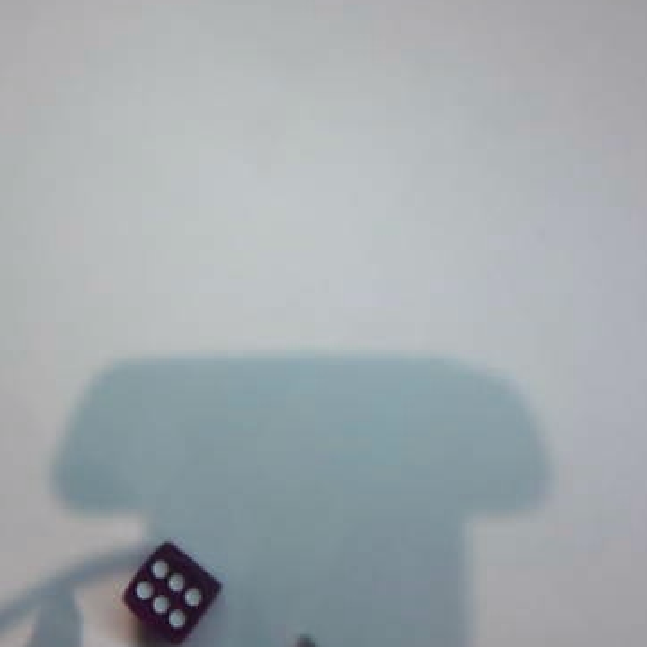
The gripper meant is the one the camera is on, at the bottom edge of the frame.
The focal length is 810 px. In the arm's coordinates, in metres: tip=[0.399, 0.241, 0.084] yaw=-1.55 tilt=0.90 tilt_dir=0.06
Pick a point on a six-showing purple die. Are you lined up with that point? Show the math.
Six-showing purple die: at (169, 592)
Going straight down, the gripper lands at: (163, 633)
Error right in the picture ≈ 0.001 m
Error up in the picture ≈ 0.006 m
Picture right, in the arm's axes = (cos(yaw), sin(yaw)) = (cos(-1.55), sin(-1.55)) = (0.021, -1.000)
Picture up, in the arm's axes = (-sin(yaw), cos(yaw)) = (1.000, 0.021)
Move = error right × picture right + error up × picture up = 0.001 × (0.021, -1.000) + 0.006 × (1.000, 0.021) = (0.006, -0.001) m
Goal = tip + move = (0.399, 0.241) + (0.006, -0.001) = (0.405, 0.240) m
Distance to move = √(0.006² + (-0.001)²) = 0.006 m
Lined up (within 0.02 m)? 0.006 < 0.02, so yes
